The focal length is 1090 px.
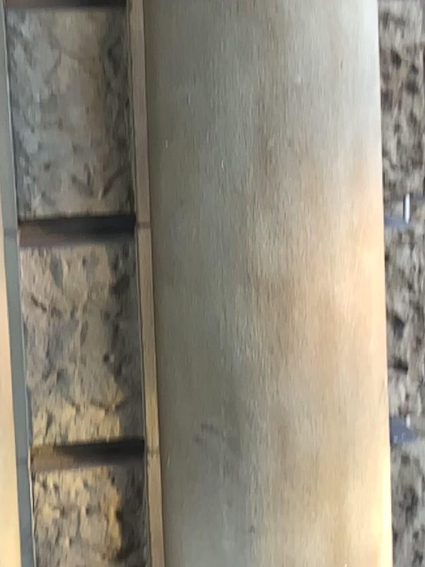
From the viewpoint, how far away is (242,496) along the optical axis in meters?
1.85

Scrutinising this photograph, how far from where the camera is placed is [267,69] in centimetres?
170

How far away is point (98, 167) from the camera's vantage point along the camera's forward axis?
2.35 meters

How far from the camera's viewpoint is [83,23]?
2282 mm

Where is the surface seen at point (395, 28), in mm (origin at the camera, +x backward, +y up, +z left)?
(-2803, 665, -480)

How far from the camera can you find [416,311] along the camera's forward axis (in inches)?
115

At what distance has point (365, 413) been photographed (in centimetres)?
187

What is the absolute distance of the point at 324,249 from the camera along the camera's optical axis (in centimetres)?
178

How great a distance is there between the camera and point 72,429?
8.10 ft

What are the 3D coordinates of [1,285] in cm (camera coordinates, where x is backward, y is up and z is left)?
(-183, 0, 36)

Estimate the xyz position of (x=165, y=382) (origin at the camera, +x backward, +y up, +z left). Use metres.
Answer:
(-1.88, -0.17, 0.08)

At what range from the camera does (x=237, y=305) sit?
5.84ft
